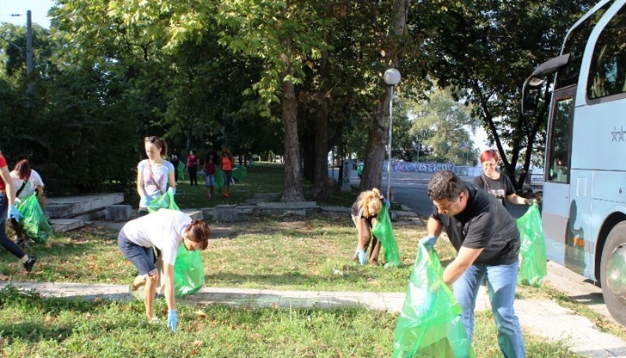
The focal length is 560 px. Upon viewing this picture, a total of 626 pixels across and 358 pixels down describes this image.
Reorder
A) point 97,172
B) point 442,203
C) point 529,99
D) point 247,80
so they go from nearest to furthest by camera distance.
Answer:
point 442,203, point 529,99, point 97,172, point 247,80

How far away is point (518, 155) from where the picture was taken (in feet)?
95.6

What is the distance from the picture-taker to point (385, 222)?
812 centimetres

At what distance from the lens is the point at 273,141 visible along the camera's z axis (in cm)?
3145

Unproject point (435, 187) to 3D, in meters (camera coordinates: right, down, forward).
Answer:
(0.74, 0.05, 3.35)

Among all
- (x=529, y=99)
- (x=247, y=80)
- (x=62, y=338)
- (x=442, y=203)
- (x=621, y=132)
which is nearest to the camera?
(x=442, y=203)

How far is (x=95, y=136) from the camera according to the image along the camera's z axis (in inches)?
580

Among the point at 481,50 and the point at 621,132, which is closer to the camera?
the point at 621,132

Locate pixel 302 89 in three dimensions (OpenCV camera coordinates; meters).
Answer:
(-0.34, -2.82, 17.67)

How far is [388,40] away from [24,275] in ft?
35.0

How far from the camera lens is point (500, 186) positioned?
6898 mm

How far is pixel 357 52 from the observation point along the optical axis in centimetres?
1773

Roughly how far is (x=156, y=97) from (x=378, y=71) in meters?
23.6

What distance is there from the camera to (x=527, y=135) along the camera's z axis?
2409 cm

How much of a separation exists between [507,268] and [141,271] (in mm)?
3080

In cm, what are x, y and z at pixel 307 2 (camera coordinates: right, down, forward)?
(-14, -447, 1410)

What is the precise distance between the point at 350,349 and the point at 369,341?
0.28 meters

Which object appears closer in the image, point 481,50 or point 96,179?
point 96,179

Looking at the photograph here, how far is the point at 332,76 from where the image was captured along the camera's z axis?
1634 cm

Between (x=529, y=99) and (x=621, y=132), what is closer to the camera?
(x=621, y=132)

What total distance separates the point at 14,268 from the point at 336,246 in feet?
17.3

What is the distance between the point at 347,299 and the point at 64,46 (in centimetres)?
1165

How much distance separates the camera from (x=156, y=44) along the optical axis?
15.7 metres
